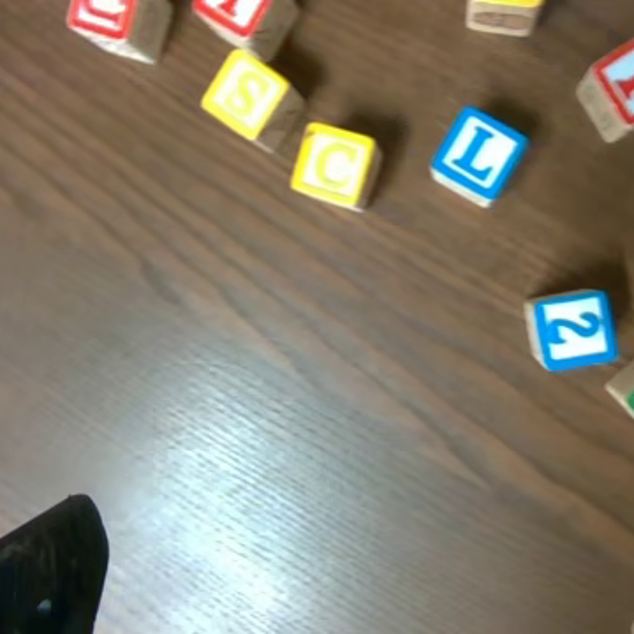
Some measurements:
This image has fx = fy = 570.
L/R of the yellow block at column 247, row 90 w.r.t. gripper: left
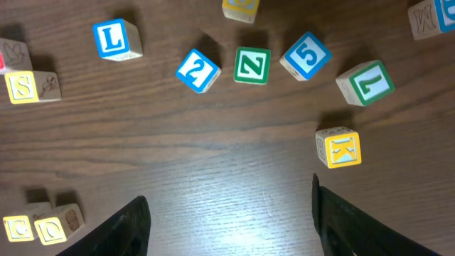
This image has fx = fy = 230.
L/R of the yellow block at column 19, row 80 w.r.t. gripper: left
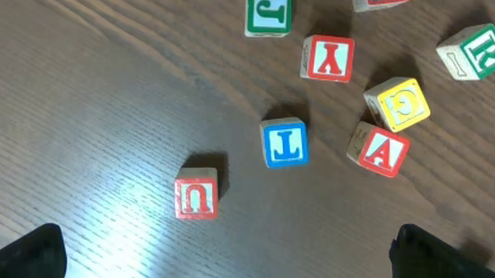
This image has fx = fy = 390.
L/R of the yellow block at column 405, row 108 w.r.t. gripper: right
